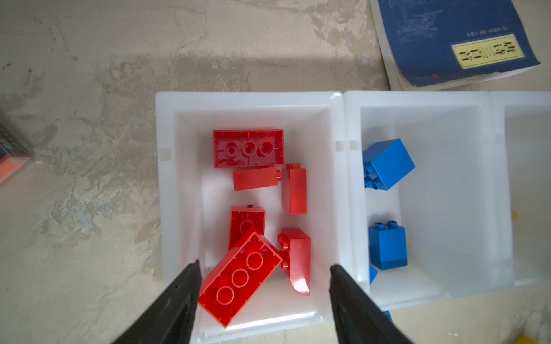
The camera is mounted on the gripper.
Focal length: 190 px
### How far forward of the tool tip is the red lego at x=244, y=148, along the tool axis in centimetres?
10.2 cm

### Left/right offset of the red lego at x=244, y=148 with respect to the end effector in centimetres?
Left by 1.8 cm

### I'd like to know the vertical offset, gripper frame, from my fingers' line to the red lego at x=244, y=148. In centimetres, please.
Up by 2.3 cm

